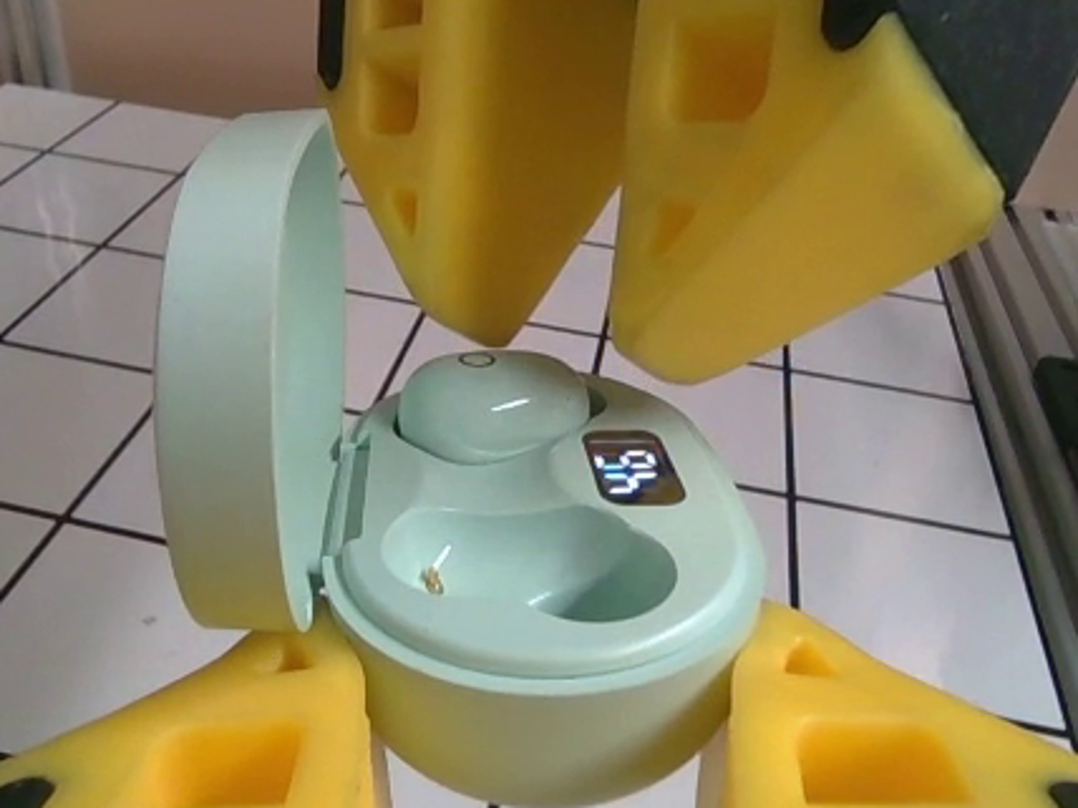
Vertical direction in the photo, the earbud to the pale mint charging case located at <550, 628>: down.
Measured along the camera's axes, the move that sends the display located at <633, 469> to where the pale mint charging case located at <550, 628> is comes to 0.9 centimeters to the left, 0.9 centimeters down and 2.2 centimeters back.
